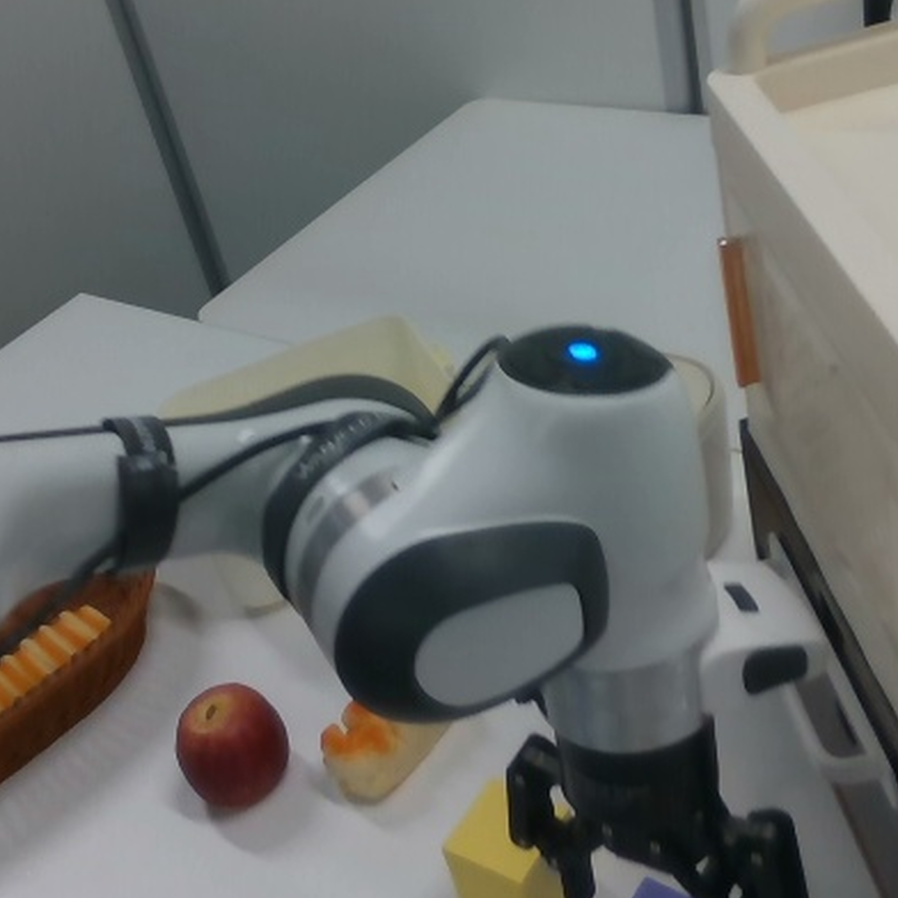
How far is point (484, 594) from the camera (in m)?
0.514
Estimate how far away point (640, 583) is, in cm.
55.8
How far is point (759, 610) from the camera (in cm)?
62.1
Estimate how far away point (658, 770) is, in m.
0.616
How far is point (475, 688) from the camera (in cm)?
53.0
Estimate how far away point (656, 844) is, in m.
0.655
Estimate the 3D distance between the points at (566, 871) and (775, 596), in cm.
19.9
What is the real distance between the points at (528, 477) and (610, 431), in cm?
3.6
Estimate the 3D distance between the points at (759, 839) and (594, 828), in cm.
8.2
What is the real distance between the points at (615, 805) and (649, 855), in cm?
6.5
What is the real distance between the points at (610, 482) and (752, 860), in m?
0.222
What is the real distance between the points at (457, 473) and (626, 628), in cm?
10.5
